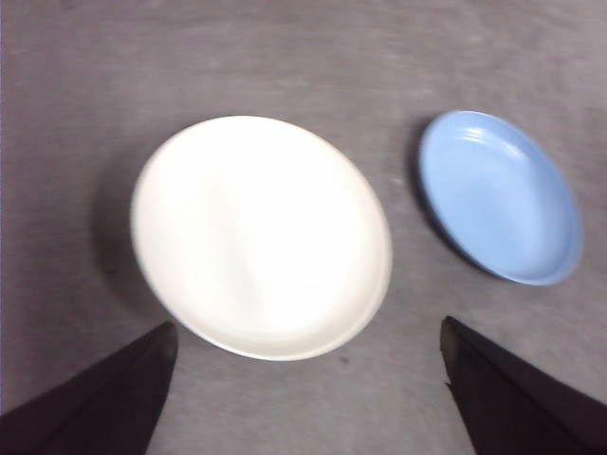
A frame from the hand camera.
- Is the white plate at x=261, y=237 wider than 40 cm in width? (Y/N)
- N
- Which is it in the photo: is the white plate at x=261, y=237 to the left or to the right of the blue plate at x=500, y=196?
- left
